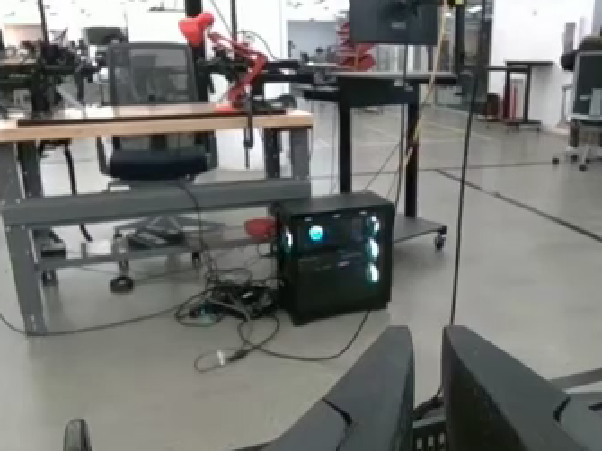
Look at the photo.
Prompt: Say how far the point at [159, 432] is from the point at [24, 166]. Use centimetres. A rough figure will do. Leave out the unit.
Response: 133

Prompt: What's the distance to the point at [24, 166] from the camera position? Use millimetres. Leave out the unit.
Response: 2528

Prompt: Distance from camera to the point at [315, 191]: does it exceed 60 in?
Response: yep

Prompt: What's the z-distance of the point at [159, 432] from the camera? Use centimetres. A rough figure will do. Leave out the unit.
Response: 179

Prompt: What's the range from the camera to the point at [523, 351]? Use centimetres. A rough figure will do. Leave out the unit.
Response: 213

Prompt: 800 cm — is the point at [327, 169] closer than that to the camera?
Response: yep

